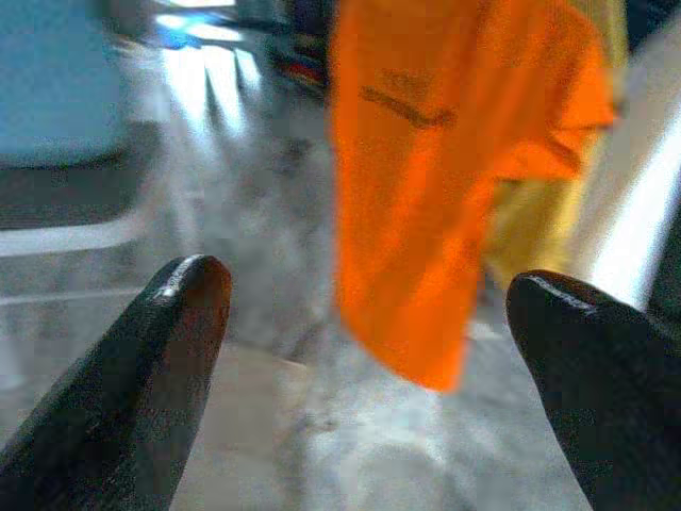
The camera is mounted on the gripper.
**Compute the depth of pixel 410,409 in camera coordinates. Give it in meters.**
0.809 m

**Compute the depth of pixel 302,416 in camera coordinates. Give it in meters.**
0.804 m

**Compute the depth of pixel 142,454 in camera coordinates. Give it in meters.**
0.062 m

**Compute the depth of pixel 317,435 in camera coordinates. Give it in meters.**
0.781 m

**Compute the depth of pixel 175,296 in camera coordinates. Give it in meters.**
0.077 m

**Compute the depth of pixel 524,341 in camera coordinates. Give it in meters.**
0.095 m

